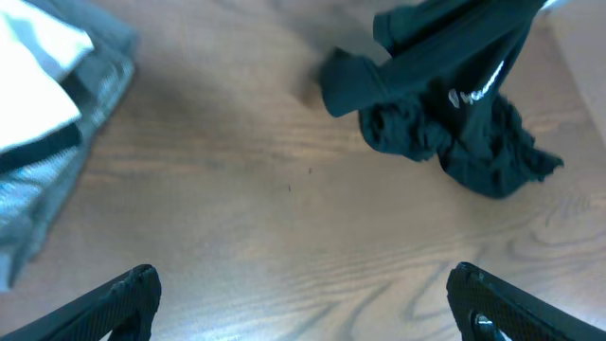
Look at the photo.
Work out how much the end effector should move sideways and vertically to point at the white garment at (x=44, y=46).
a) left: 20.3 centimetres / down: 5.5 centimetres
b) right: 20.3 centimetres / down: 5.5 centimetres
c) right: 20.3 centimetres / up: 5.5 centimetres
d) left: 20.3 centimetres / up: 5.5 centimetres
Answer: d
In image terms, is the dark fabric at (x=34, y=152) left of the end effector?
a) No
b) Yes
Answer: b
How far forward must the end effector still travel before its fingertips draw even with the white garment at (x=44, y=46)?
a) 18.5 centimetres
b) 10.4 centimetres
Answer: a
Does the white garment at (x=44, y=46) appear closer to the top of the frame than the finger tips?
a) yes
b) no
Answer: a
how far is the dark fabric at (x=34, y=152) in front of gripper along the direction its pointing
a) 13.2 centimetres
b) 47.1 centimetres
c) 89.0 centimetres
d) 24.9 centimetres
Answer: a
